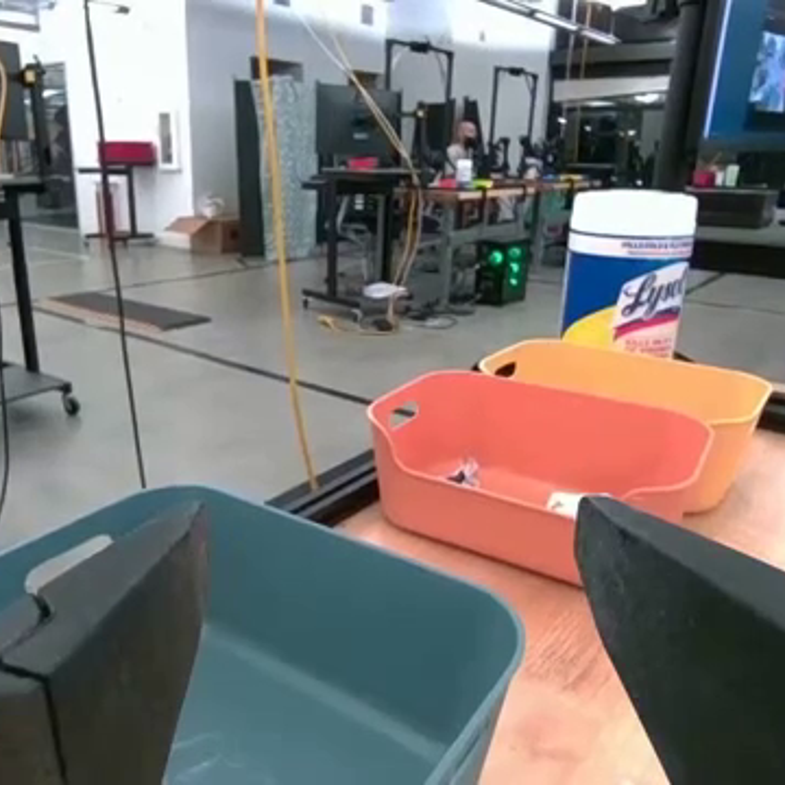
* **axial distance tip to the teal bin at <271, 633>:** 18.7cm
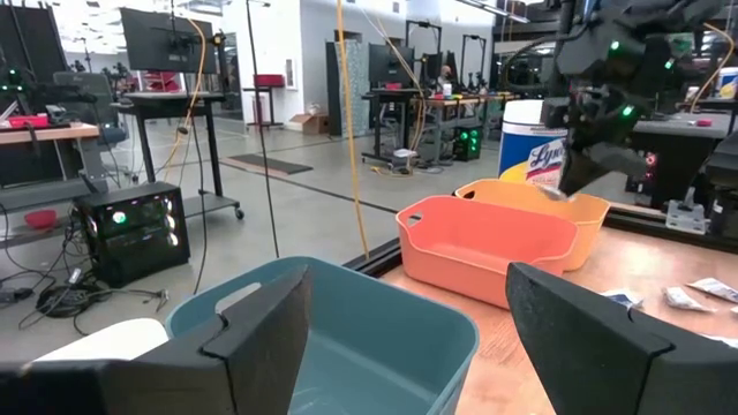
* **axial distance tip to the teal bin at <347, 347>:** 18.7cm
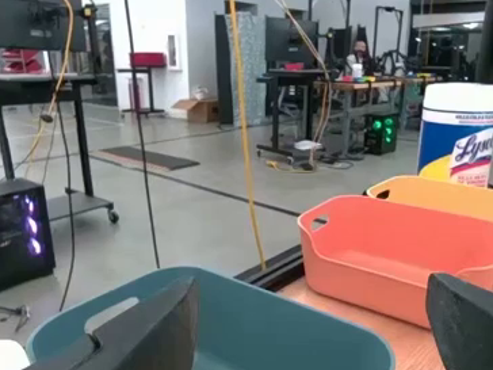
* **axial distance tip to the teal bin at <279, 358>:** 17.1cm
